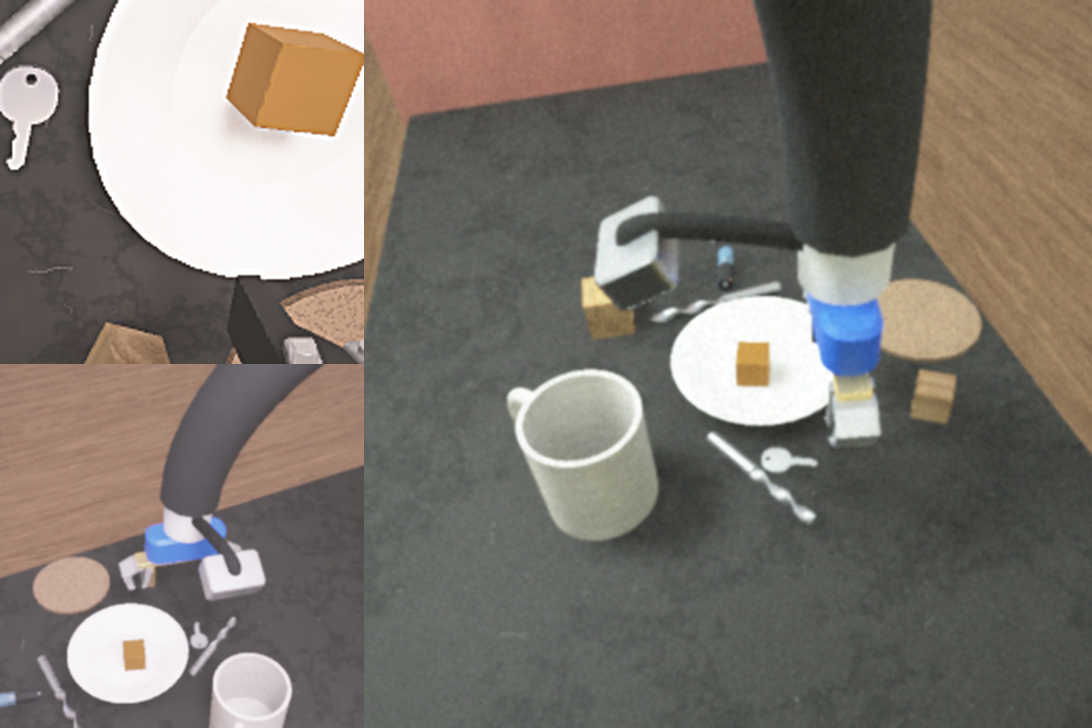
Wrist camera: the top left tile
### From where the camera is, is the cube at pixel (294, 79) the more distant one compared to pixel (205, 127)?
no

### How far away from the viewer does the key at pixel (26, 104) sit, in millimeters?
182 millimeters

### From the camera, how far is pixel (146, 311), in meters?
0.245 meters

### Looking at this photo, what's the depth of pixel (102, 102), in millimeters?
171 millimeters

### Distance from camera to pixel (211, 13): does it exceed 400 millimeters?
no

